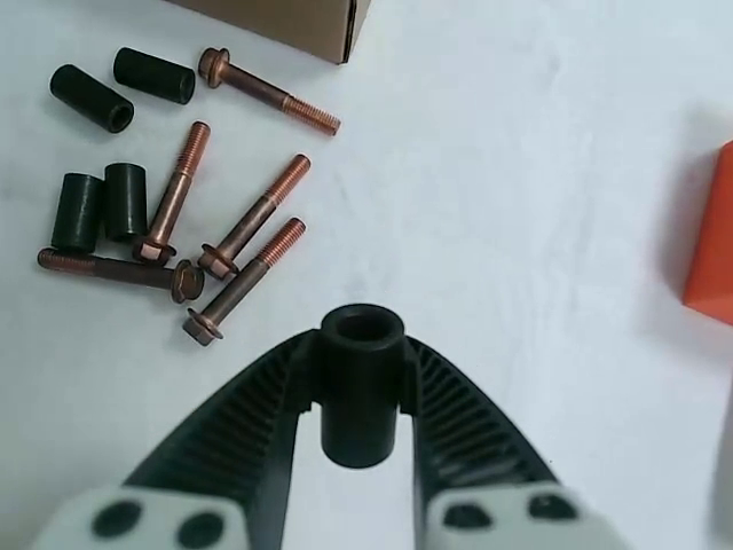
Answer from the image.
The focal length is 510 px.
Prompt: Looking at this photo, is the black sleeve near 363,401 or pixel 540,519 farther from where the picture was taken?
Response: The black sleeve near 363,401

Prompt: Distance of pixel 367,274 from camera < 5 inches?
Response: No

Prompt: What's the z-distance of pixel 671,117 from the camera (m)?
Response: About 0.296 meters

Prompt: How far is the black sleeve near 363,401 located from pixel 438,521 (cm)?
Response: About 5.4 centimeters

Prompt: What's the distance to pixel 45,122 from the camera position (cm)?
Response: About 25.6 centimeters

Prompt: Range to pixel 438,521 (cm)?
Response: About 7.4 centimeters

